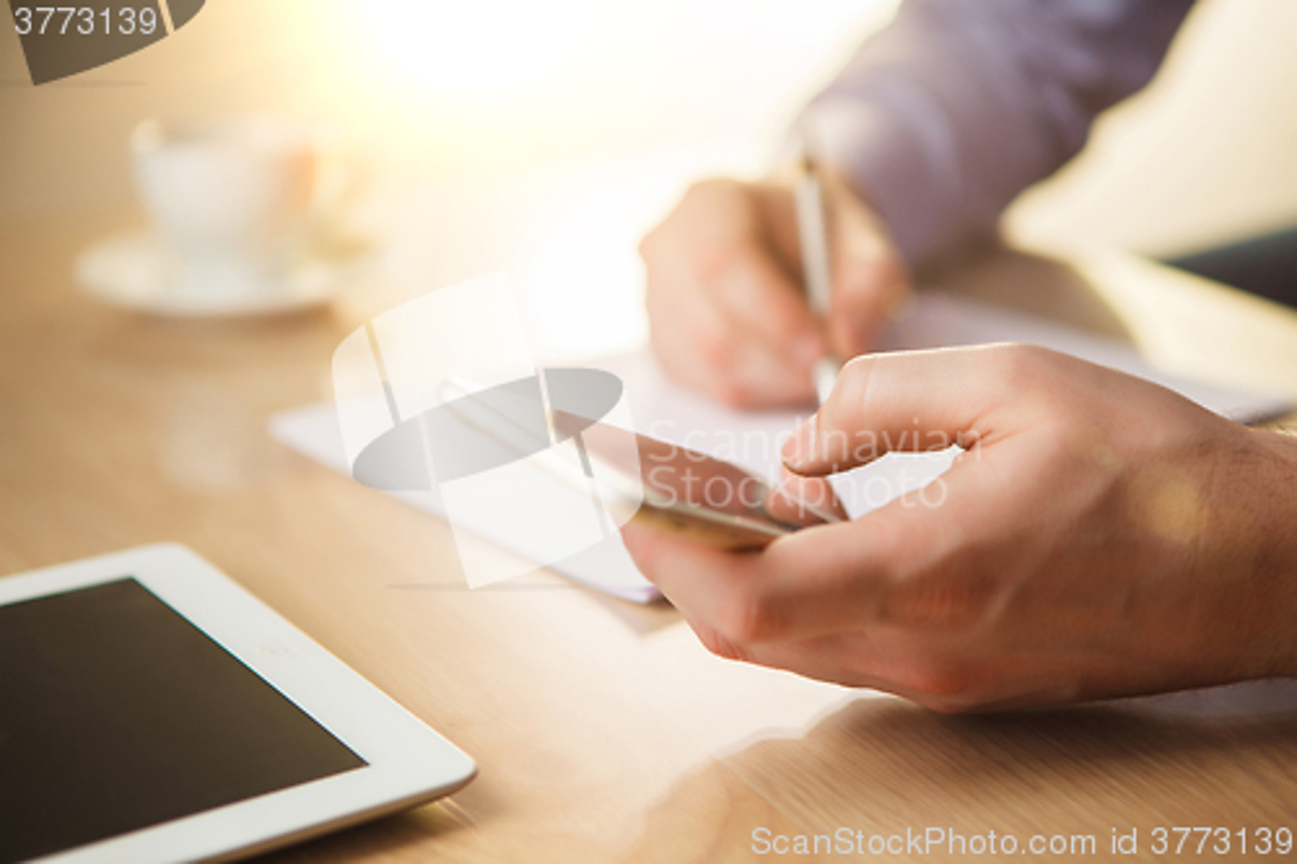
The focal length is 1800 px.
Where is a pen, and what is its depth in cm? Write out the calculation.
Location: (815, 260)
Endpoints: (805, 144), (826, 398)
Apparent size = √((826 − 805)² + (398 − 144)²) = 255 px
Actual size ≈ 11.3 cm
Distance = focal length × actual size / apparent size = 1800 × 11.3 / 255 = 79.8 cm
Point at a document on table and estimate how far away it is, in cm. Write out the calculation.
Location: (776, 426)
Endpoints: (286, 442), (1274, 395)
Apparent size = √((1274 − 286)² + (442 − 395)²) = 989 px
Actual size ≈ 37.9 cm
Distance = focal length × actual size / apparent size = 1800 × 37.9 / 989 = 69.0 cm
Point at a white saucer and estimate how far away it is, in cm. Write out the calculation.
Location: (162, 294)
Endpoints: (79, 276), (367, 271)
Apparent size = √((367 − 79)² + (276 − 271)²) = 288 px
Actual size ≈ 13.4 cm
Distance = focal length × actual size / apparent size = 1800 × 13.4 / 288 = 83.8 cm
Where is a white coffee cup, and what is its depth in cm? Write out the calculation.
Location: (232, 201)
Endpoints: (133, 151), (309, 240)
Apparent size = √((309 − 133)² + (240 − 151)²) = 197 px
Actual size ≈ 9.1 cm
Distance = focal length × actual size / apparent size = 1800 × 9.1 / 197 = 83.1 cm
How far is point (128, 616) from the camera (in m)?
0.55
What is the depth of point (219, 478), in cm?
66.3
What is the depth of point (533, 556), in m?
0.59
